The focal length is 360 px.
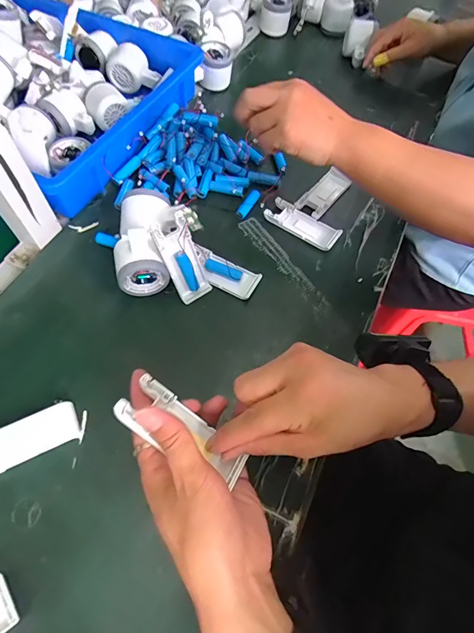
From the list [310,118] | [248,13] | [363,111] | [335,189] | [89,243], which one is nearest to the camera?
[310,118]

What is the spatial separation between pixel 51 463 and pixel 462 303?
74.0 cm

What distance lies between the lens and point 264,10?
2.417ft

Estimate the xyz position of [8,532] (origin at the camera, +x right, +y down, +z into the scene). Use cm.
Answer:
(-20.3, 19.1, 31.7)

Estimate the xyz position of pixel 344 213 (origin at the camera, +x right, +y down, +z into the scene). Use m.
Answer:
(0.151, -0.145, 0.501)

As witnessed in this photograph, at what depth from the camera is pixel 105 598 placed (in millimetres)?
295

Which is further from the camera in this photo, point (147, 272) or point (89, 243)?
point (89, 243)

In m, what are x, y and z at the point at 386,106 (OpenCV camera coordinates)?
(0.271, -0.379, 0.645)

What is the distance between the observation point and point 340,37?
0.76 meters

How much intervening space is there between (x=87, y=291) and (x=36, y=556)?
0.27m

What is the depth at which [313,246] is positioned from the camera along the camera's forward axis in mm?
484

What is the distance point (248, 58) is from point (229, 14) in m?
0.08

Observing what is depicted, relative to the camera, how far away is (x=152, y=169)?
0.52 metres

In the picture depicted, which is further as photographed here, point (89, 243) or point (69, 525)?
point (89, 243)

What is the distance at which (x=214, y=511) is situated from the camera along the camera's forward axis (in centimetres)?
22.3

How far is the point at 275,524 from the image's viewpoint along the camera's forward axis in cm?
32.7

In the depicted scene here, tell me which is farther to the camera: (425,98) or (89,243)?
(425,98)

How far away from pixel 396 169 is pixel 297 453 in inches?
11.86

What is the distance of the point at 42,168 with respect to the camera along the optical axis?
45.3cm

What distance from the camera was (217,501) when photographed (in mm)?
226

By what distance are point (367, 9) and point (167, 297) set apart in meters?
0.81

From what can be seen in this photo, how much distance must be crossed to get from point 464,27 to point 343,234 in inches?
18.85

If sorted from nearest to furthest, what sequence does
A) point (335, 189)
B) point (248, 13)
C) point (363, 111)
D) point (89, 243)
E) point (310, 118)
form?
1. point (310, 118)
2. point (89, 243)
3. point (335, 189)
4. point (363, 111)
5. point (248, 13)
